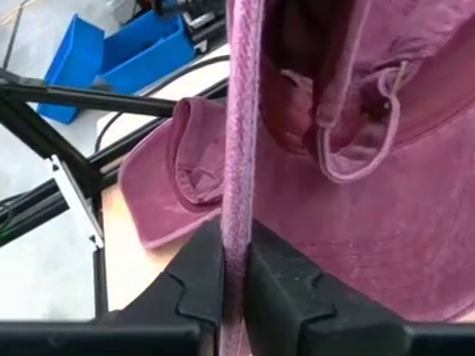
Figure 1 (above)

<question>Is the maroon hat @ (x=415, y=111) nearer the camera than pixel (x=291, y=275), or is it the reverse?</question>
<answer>Pixel (x=291, y=275)</answer>
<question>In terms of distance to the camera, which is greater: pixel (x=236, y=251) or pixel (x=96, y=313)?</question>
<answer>Pixel (x=96, y=313)</answer>
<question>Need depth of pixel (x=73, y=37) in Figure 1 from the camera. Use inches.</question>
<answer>87.0 inches</answer>
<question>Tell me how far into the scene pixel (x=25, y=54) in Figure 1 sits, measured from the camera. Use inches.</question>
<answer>134.4 inches</answer>
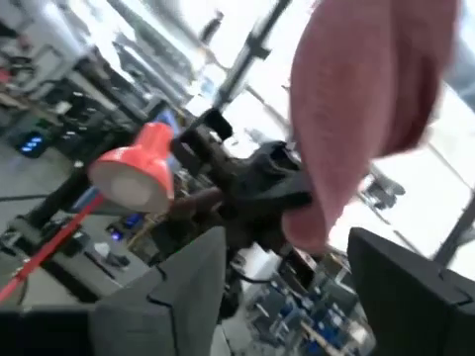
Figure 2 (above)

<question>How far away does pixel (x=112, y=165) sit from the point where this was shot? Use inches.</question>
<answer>17.9 inches</answer>
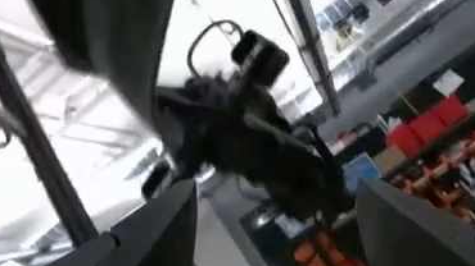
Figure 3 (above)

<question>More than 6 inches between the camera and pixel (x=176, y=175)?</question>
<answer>Yes</answer>
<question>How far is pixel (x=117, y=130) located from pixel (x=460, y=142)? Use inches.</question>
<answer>120.2 inches</answer>
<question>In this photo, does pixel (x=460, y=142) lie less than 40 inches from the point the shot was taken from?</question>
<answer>No</answer>
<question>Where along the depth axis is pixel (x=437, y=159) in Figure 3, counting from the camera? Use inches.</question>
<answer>82.1 inches</answer>
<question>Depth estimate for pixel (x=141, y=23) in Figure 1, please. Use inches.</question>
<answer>92.3 inches</answer>
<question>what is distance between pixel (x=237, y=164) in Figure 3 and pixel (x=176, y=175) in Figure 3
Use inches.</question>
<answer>2.3 inches</answer>
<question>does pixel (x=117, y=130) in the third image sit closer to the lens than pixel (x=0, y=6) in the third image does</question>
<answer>No</answer>
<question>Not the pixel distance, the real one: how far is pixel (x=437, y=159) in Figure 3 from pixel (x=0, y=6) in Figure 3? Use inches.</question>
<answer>97.1 inches</answer>
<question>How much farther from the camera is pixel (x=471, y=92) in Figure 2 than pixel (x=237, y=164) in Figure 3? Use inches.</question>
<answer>51.2 inches</answer>
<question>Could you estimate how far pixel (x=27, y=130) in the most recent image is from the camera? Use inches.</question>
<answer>27.2 inches</answer>
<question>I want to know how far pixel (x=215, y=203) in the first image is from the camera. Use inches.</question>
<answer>20.2 inches</answer>
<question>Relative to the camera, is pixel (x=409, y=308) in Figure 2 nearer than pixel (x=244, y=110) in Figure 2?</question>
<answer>Yes</answer>
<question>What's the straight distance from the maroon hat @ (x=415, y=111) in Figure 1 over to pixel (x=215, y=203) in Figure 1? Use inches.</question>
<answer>14.6 inches</answer>
